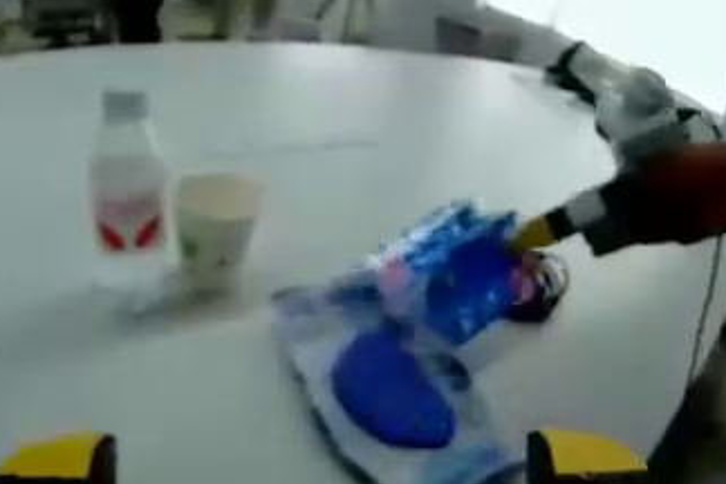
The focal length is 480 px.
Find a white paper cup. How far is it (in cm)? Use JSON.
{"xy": [213, 205], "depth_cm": 35.7}
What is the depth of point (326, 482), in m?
0.269
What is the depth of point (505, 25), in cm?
267.6
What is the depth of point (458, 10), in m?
2.950
